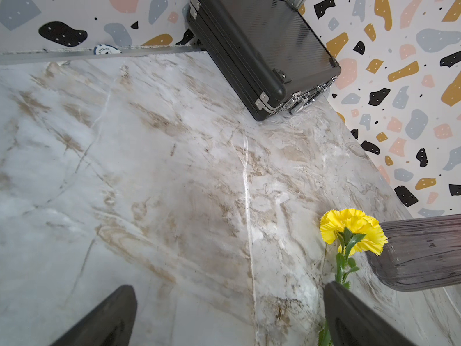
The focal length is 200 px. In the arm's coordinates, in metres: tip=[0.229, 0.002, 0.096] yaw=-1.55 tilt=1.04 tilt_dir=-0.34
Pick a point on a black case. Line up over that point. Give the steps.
Black case: pixel (276, 63)
Going straight down, the gripper lands at: (174, 291)
Error right in the picture ≈ 0.097 m
Error up in the picture ≈ 0.271 m
Picture right, in the arm's axes = (cos(yaw), sin(yaw)) = (cos(-1.55), sin(-1.55)) = (0.021, -1.000)
Picture up, in the arm's axes = (-sin(yaw), cos(yaw)) = (1.000, 0.021)
Move = error right · picture right + error up · picture up = 0.097 · (0.021, -1.000) + 0.271 · (1.000, 0.021) = (0.273, -0.091) m
Target = tip + move = (0.229, 0.002) + (0.273, -0.091) = (0.502, -0.089) m
Distance to move = √(0.273² + (-0.091)²) = 0.288 m
Lined up before moving (within 0.02 m)? 0.288 ≥ 0.02, so no
